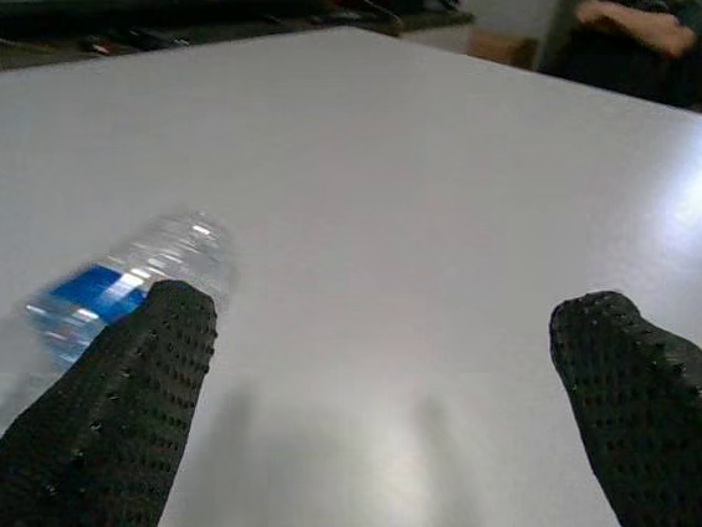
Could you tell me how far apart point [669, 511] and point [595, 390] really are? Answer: 2.2 cm
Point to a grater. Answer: not in frame
